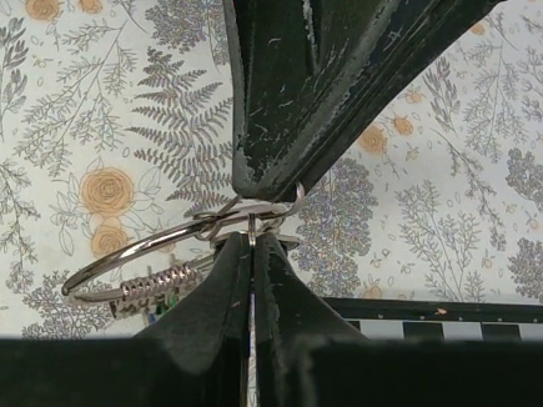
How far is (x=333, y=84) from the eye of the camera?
5.08 inches

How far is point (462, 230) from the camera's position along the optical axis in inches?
19.40

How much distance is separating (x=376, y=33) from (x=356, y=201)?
351 millimetres

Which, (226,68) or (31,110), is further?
(226,68)

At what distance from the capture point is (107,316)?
381mm

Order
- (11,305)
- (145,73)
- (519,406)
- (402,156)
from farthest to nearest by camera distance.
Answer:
(402,156)
(145,73)
(11,305)
(519,406)

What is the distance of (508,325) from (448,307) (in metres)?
0.057

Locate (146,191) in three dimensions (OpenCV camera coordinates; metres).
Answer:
(-0.097, -0.010, 0.418)

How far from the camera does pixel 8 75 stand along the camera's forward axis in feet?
1.357

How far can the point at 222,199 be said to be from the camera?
434mm

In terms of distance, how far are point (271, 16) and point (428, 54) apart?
4.2 centimetres

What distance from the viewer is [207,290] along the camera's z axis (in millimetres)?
101

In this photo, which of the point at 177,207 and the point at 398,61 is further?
the point at 177,207

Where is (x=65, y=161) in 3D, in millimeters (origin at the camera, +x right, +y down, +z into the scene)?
(-157, -32, 406)

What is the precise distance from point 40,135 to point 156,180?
9.5 centimetres

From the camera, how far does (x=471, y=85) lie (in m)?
0.557

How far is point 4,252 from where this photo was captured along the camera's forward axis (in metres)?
0.373

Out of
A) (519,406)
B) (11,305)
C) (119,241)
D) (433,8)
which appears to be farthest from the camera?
(119,241)

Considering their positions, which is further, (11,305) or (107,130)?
(107,130)

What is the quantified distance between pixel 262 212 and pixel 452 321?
0.333m

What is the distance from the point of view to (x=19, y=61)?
420mm

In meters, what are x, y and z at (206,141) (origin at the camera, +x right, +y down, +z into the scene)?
(-0.054, -0.052, 0.447)

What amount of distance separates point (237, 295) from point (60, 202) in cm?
33.3
